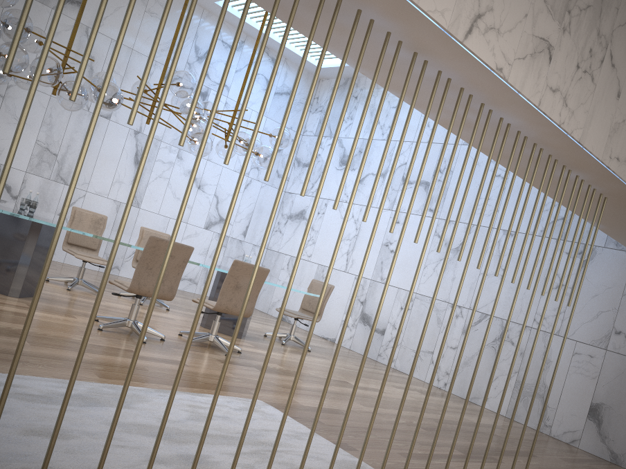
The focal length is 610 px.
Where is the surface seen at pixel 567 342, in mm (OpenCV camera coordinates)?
(3269, 1385, 7946)

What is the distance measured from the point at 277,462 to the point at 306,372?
3.41 metres

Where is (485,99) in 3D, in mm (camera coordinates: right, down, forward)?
(1109, -865, 3982)

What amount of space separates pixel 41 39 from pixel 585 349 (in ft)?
24.0

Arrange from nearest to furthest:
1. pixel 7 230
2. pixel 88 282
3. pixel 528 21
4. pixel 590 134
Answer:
pixel 528 21 < pixel 590 134 < pixel 7 230 < pixel 88 282

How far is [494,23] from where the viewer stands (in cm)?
340

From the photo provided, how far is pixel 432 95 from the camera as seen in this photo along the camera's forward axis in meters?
3.58

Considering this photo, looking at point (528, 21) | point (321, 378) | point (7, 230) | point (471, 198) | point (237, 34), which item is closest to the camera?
point (237, 34)

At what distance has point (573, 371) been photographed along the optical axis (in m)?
7.80

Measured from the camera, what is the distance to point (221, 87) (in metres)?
2.66

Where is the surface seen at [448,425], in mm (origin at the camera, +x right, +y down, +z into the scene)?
(1397, 1978, 6347)

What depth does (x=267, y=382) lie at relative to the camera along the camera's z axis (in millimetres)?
5668

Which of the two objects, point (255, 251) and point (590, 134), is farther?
point (255, 251)

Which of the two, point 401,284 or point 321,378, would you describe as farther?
point 401,284

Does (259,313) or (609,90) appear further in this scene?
(259,313)

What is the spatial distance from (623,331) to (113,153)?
807 centimetres

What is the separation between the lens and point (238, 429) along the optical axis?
12.7ft

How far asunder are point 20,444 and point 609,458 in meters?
6.84

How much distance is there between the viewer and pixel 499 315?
28.6 feet

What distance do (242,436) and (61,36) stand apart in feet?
27.6

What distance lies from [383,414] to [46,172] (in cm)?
675

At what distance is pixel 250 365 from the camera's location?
20.5 feet

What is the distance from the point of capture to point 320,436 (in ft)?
14.5
